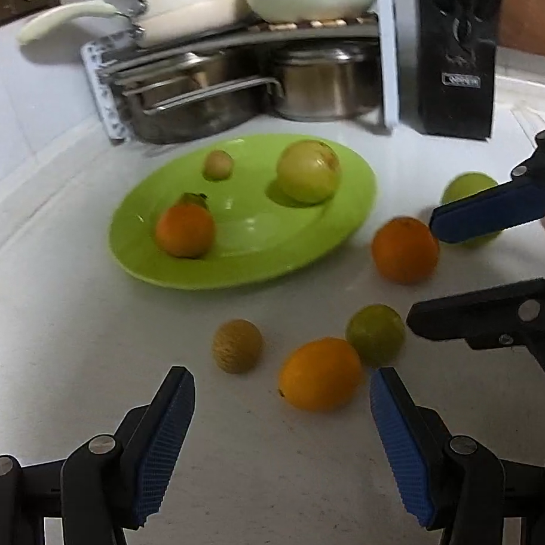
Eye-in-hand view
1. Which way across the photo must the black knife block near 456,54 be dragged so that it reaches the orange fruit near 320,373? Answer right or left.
left
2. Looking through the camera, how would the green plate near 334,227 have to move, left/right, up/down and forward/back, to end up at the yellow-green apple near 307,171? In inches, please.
left by 0.7, up by 1.7, forward by 0.5
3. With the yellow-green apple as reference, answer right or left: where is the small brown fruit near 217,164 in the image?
left
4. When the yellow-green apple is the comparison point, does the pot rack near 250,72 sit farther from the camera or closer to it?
farther
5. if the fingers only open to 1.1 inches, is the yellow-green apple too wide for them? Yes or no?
Yes.
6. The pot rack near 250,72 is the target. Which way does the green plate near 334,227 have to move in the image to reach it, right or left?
left
